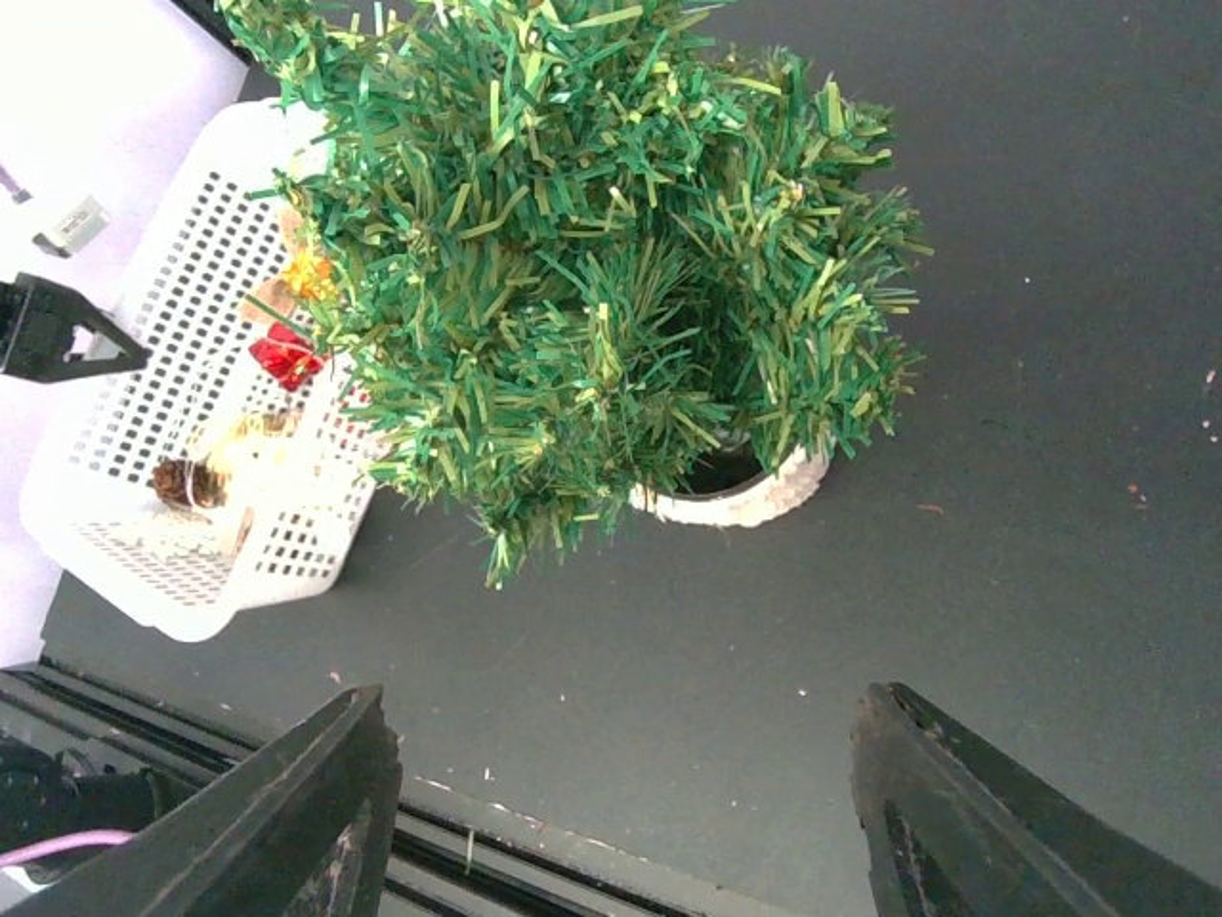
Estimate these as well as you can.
If the robot shifts sideways to the camera's right, does it go toward or away from the white basket at (90, 507)? Answer: away from
To slide the pine cone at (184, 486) toward the centre of the photo, which side of it should you push on, right or left? Answer: left
